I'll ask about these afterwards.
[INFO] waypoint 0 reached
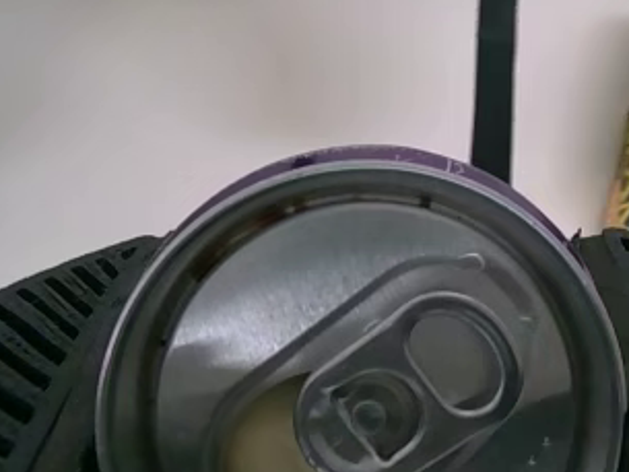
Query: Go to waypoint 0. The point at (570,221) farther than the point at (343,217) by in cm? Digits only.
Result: 27.1
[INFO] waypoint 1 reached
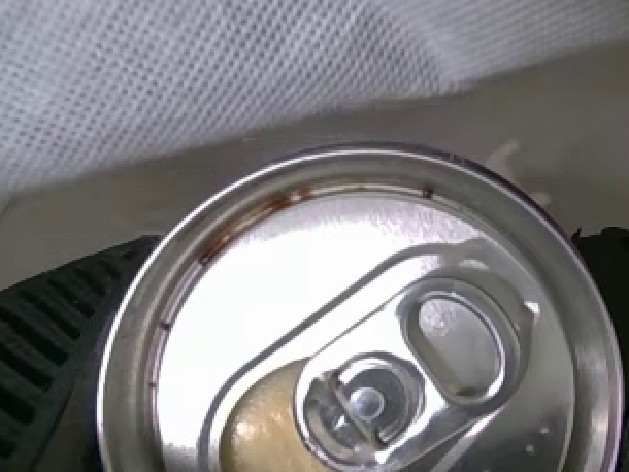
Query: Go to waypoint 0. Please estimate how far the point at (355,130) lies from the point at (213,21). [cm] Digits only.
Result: 8.1
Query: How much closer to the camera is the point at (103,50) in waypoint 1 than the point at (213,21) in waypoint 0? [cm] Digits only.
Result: 25.9
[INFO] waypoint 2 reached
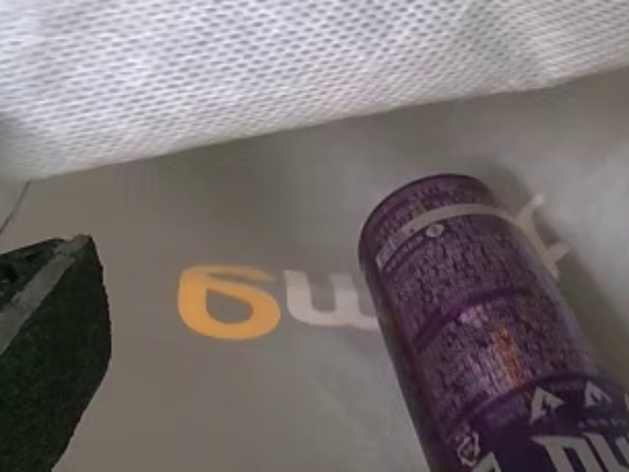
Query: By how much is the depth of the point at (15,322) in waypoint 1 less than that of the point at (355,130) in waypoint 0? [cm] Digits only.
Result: 26.5
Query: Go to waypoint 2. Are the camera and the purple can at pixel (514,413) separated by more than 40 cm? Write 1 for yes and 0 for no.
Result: 0
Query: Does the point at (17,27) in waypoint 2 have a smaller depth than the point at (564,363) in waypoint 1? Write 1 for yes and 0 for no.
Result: 0
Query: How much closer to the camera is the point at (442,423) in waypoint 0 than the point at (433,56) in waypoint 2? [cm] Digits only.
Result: 2.6
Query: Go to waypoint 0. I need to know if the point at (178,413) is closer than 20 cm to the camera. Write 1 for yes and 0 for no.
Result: 1
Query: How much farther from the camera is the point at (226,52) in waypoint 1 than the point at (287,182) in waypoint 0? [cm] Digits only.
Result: 2.6
